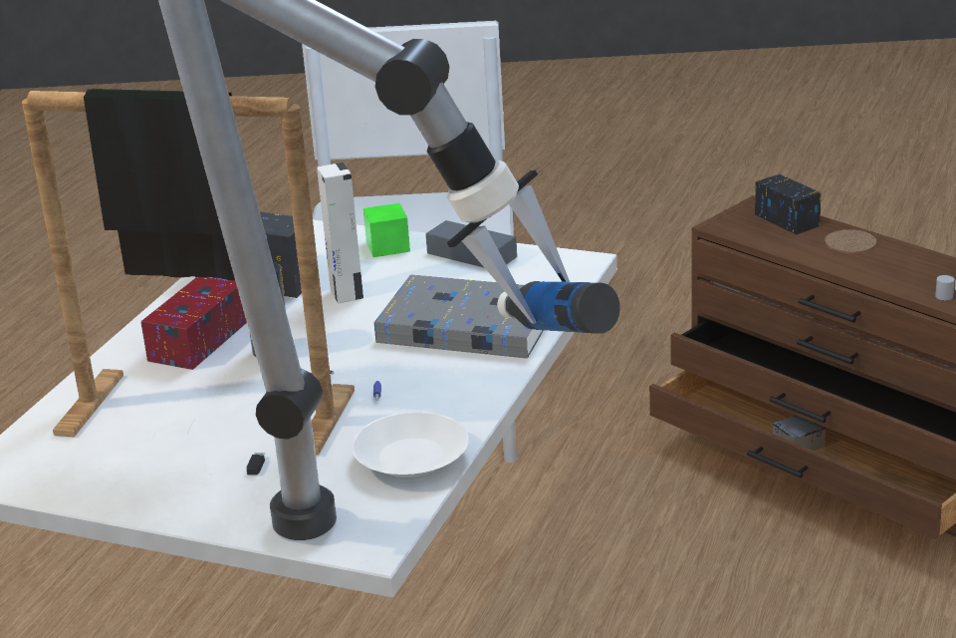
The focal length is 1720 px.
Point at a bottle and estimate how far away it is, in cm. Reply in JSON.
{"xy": [566, 306], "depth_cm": 173.3}
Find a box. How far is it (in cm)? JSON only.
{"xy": [193, 322], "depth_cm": 235.8}
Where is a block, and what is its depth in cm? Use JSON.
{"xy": [386, 229], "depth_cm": 263.9}
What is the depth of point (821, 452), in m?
3.455
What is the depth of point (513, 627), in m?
3.193
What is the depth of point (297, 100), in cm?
573.3
